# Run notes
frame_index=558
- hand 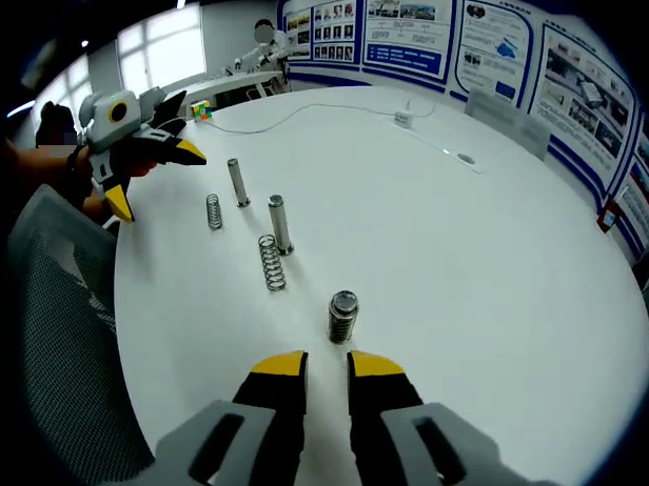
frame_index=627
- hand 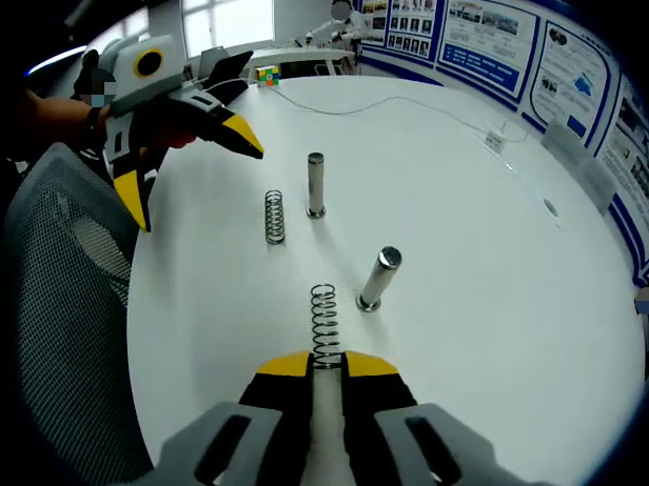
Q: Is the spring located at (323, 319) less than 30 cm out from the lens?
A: Yes
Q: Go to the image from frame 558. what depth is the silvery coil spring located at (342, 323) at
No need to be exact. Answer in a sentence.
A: It's roughly 11 cm from the lens.
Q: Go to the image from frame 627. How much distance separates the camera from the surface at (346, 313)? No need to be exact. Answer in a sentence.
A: I'd say 14 cm.
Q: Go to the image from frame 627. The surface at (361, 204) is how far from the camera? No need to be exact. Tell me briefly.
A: Close to 20 cm.
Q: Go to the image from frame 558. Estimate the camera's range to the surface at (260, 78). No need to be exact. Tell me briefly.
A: Maybe 163 cm.
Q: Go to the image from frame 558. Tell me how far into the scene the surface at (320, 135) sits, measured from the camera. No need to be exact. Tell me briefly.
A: About 38 cm.
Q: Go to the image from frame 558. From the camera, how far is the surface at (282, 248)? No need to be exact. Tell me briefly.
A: 19 cm or so.
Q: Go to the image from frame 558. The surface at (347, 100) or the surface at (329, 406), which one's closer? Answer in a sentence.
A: It looks like the surface at (329, 406) is nearer.
